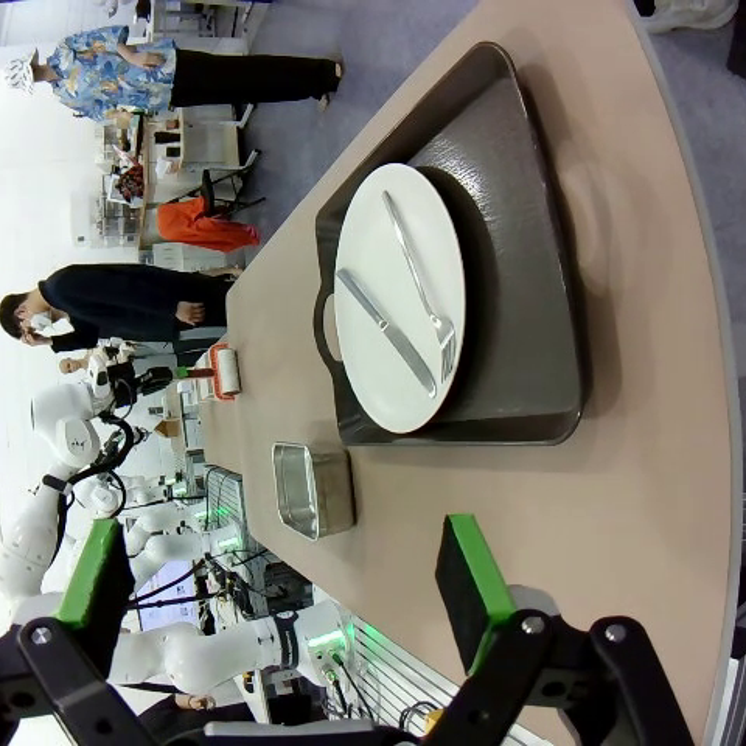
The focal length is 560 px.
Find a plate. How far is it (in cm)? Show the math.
Position in the image: (403, 296)
Opposite edges: (400, 163), (400, 432)
Size in the image = 432 - 163 = 269 px
Actual size ≈ 25.6 cm
Depth = focal length * actual size / size in the image = 560 * 25.6 / 269 = 53.3 cm
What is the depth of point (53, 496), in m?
1.041
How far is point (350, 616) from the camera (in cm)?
110.8
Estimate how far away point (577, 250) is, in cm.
33.1
